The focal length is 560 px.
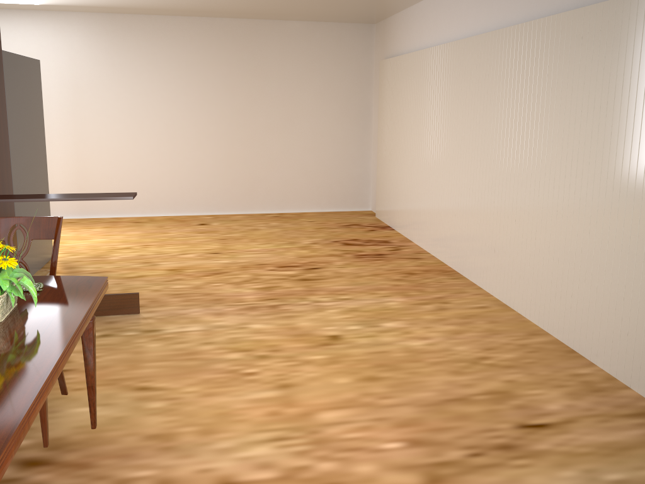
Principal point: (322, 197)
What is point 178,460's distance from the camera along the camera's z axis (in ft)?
7.21

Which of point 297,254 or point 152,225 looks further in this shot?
point 152,225

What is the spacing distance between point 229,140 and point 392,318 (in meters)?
4.07

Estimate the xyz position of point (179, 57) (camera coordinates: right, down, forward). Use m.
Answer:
(-1.75, -1.71, 6.82)

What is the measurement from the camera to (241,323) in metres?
3.59

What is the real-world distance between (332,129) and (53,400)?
525 cm

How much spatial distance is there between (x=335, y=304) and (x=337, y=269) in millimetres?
856

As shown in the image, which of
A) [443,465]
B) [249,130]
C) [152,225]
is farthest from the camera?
[249,130]

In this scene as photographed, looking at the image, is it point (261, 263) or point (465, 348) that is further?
point (261, 263)

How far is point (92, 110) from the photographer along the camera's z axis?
6.72m

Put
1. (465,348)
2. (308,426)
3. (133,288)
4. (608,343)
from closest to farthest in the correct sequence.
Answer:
1. (308,426)
2. (608,343)
3. (465,348)
4. (133,288)

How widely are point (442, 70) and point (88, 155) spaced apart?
4370 mm

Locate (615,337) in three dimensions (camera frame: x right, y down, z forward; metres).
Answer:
(1.53, 0.73, 2.91)

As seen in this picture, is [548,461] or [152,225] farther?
[152,225]

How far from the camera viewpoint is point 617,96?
9.37 feet

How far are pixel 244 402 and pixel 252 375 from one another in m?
0.27

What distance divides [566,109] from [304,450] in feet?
7.79

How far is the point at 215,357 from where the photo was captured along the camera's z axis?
3.11m

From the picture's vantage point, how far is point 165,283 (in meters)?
4.37

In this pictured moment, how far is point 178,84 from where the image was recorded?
22.5 ft

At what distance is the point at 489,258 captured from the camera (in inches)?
166

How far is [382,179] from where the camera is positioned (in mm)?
6820

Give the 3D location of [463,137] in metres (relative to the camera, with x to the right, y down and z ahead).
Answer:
(1.17, -0.50, 4.60)
